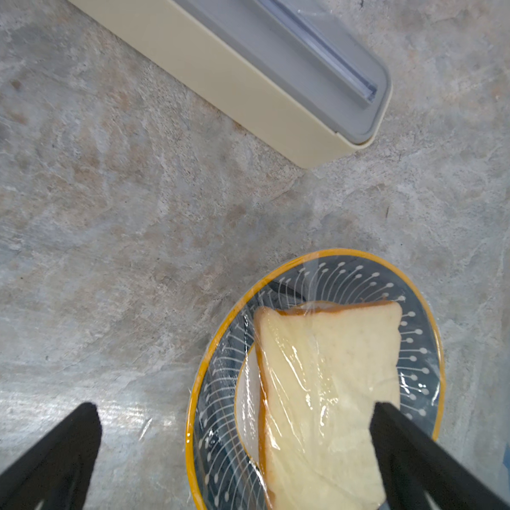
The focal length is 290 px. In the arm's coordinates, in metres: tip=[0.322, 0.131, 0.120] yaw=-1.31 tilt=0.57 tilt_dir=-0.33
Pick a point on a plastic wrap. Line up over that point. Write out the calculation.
Plastic wrap: pixel (325, 342)
Spot straight below the gripper: (189, 333)
Gap right in the picture: about 0.082 m
Gap up in the picture: about -0.002 m
Picture right, in the arm's axes = (cos(yaw), sin(yaw)) = (cos(-1.31), sin(-1.31)) = (0.258, -0.966)
Picture up, in the arm's axes = (-sin(yaw), cos(yaw)) = (0.966, 0.258)
Move = gap right * picture right + gap up * picture up = 0.082 * (0.258, -0.966) + (-0.002) * (0.966, 0.258) = (0.019, -0.080) m
Goal = tip + move = (0.322, 0.131) + (0.019, -0.080) = (0.341, 0.051) m
Distance to move = sqrt(0.019^2 + (-0.080)^2) = 0.082 m
Lined up before the move (within 0.02 m)? 0.082 >= 0.02, so no
